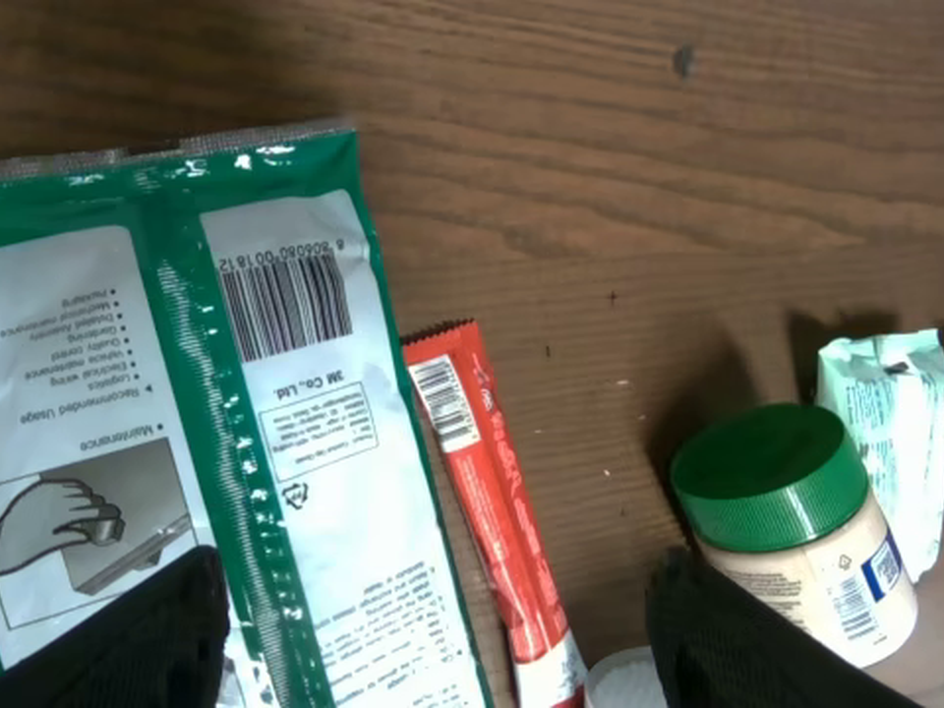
Question: For the fingers to point straight at the green-and-white package near 130,297, how much horizontal and vertical travel is needed?
A. right: 85mm; up: 8mm
B. left: 85mm; up: 8mm
Answer: B

Question: Camera-to-green-and-white package near 130,297 range?
A. 120mm
B. 179mm
Answer: B

Question: Which side of the fingers is the red wrapper near 445,356 on, and how far over? I need it in mm. A rough figure will do.
Answer: Right: 4mm.

Question: Work out how far the red wrapper near 445,356 is from the camera's viewpoint.
A. 110mm
B. 466mm
C. 957mm
D. 227mm
Answer: D

